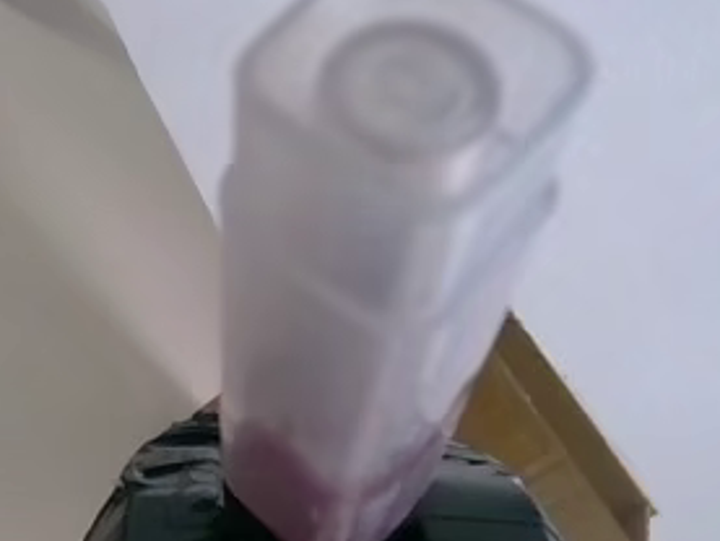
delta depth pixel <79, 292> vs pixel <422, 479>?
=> 37 centimeters.
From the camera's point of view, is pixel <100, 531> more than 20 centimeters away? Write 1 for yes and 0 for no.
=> 0
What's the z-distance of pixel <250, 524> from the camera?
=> 7 centimeters.
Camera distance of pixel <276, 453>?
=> 7 centimeters.
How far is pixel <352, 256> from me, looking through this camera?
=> 7 centimeters.
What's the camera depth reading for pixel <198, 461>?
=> 7 centimeters.
